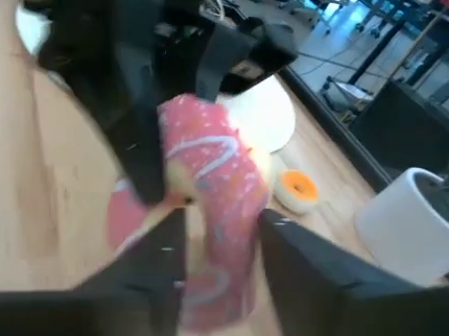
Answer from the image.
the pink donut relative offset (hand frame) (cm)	left by 0.8; up by 2.2; forward by 1.3
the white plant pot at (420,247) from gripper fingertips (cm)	27.7
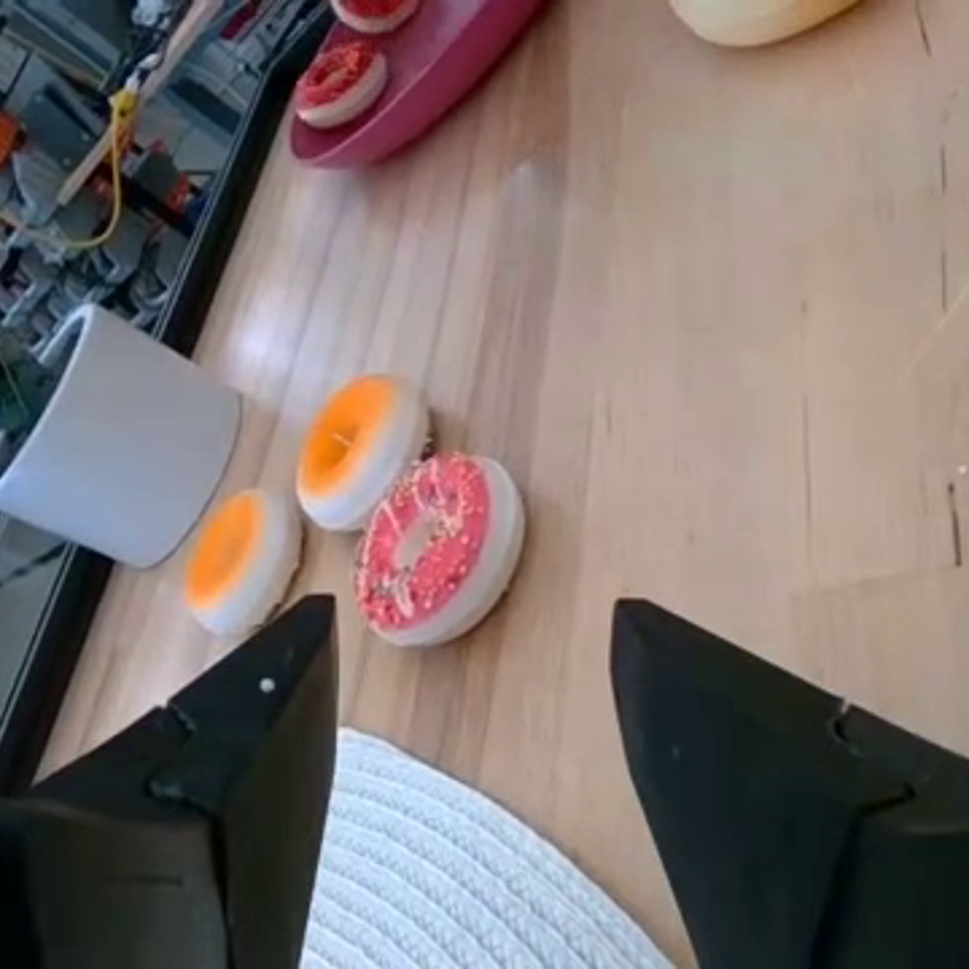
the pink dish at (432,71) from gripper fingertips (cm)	28.0
